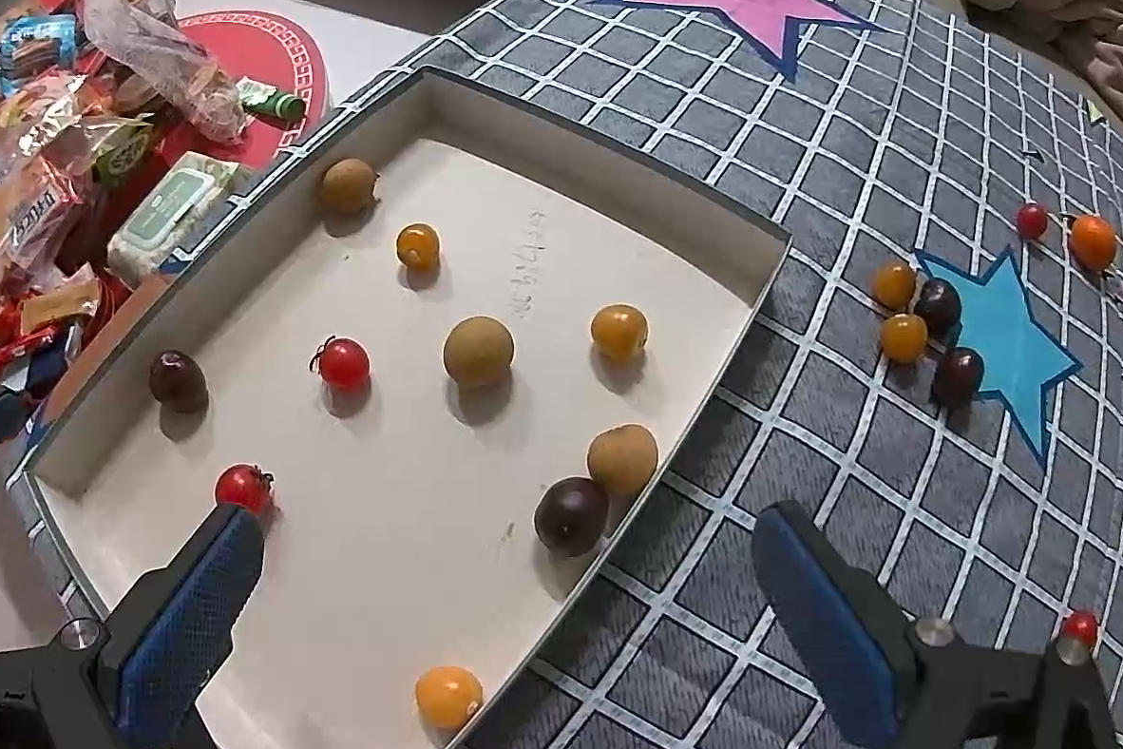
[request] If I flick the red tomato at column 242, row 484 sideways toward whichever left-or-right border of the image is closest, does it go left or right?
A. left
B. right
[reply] A.
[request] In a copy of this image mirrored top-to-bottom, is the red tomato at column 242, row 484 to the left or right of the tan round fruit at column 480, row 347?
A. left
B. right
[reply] A.
